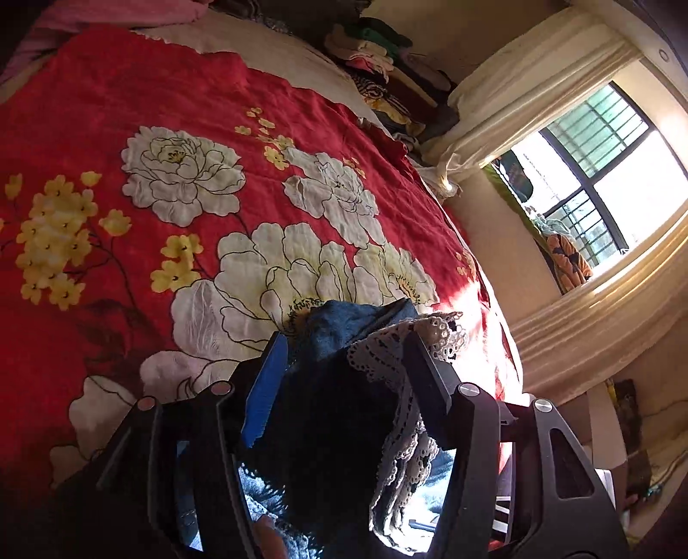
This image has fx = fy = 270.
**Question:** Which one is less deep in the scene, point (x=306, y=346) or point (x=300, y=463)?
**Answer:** point (x=300, y=463)

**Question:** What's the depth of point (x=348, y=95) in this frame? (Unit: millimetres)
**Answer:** 822 mm

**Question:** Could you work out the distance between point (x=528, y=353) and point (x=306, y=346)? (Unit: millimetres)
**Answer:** 1675 mm

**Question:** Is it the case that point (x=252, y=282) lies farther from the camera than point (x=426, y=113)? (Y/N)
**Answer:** N

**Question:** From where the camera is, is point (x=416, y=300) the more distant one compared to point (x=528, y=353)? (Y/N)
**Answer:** N

